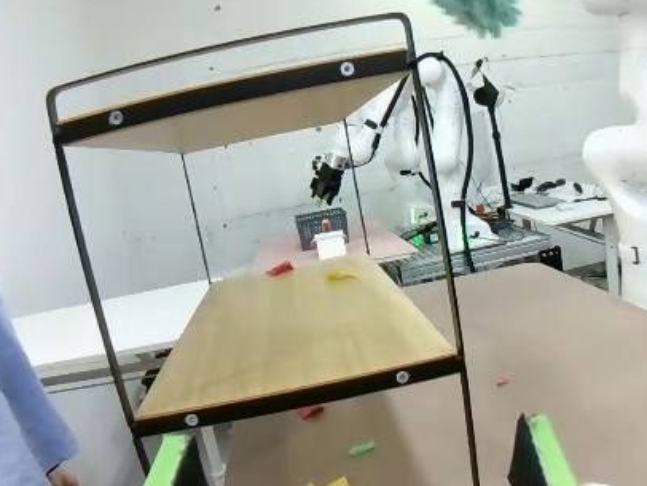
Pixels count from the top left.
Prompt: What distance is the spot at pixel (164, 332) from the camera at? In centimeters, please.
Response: 116.9 cm

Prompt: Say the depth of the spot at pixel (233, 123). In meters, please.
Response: 0.372 m

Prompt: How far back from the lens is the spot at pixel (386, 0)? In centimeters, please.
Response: 365.5 cm

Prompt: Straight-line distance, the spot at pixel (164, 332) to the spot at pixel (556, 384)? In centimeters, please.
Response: 82.4 cm

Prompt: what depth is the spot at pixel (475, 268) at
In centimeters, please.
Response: 206.9 cm

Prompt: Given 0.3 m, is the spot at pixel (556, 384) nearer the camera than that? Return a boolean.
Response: False

